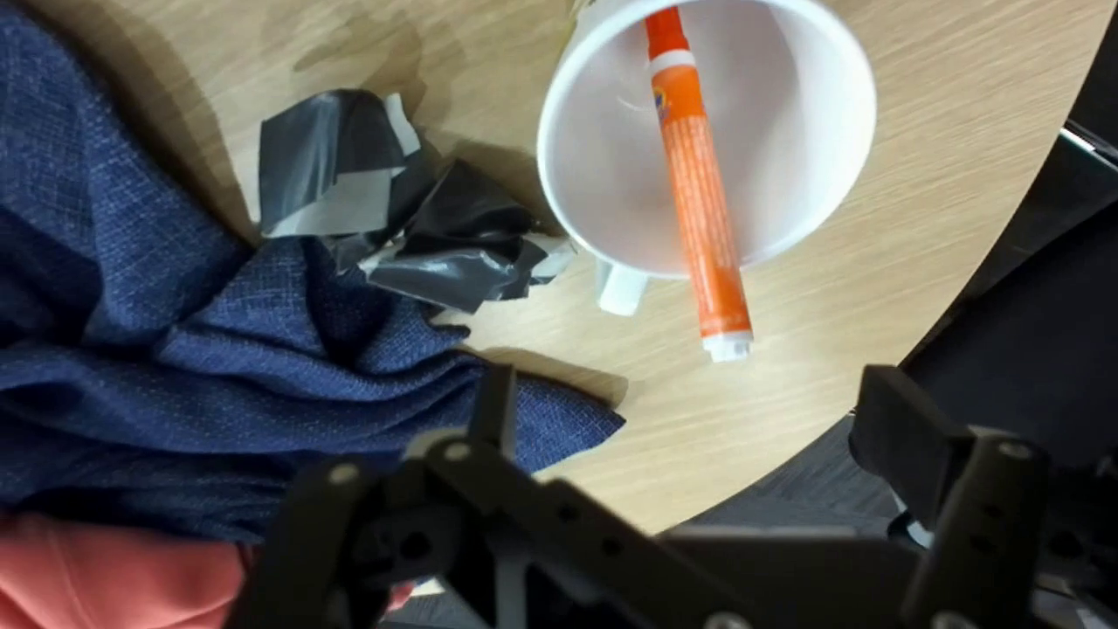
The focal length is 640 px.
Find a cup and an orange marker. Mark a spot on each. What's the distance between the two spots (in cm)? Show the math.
Cup: pixel (786, 75), depth ≈ 21.7 cm
Orange marker: pixel (685, 125), depth ≈ 20.3 cm
Offset in the image plane ≈ 4.3 cm
Depth offset = 21.7 − 20.3 = 1.4 cm
Distance = √(offset in the image plane² + depth offset²) = √(4.3² + 1.4²) = 4.5 cm
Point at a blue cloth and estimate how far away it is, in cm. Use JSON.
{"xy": [211, 363], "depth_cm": 31.9}
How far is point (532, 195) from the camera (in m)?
0.297
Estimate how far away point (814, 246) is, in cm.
32.1
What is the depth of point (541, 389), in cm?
37.7
